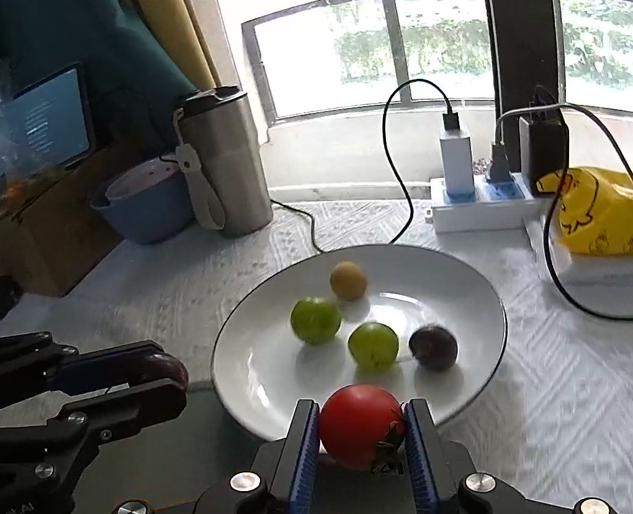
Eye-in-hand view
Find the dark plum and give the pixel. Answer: column 434, row 346
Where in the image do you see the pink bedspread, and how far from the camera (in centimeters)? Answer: not in the image
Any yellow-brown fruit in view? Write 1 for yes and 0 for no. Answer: 1
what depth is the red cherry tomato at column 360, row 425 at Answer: 10.3 centimeters
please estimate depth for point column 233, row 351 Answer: 23.8 centimeters
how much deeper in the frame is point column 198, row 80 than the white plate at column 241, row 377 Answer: 19.0 centimeters
